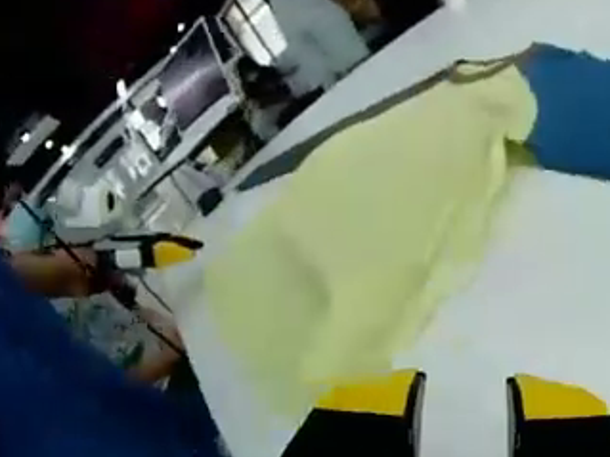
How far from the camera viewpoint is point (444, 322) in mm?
197

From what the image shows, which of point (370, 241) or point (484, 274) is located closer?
point (484, 274)

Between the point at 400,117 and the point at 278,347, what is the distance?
316 mm

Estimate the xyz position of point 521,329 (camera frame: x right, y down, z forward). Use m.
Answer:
(0.093, 0.048, 0.159)

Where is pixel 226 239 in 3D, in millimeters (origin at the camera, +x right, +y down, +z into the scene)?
(-116, 18, 587)

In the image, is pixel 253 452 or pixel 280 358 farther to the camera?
pixel 280 358

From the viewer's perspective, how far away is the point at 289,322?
30.0 centimetres

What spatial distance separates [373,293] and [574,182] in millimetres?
142

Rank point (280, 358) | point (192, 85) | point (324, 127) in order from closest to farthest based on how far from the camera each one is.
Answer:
point (280, 358) < point (324, 127) < point (192, 85)

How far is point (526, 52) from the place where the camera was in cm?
36.3

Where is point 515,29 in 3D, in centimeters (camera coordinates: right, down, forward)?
(29.4, -29.7, 48.6)

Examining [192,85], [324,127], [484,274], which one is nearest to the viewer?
[484,274]

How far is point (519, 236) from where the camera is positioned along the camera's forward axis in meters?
0.200

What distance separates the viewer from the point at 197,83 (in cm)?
109.6

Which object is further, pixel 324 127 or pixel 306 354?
pixel 324 127

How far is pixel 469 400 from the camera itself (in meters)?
0.153

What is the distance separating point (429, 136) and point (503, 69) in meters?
0.122

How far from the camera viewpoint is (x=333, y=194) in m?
0.420

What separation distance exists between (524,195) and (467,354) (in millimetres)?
112

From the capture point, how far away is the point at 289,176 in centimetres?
60.7

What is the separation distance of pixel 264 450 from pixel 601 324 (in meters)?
0.195

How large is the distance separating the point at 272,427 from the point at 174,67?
1.154 m

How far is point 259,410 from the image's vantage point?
0.251 m
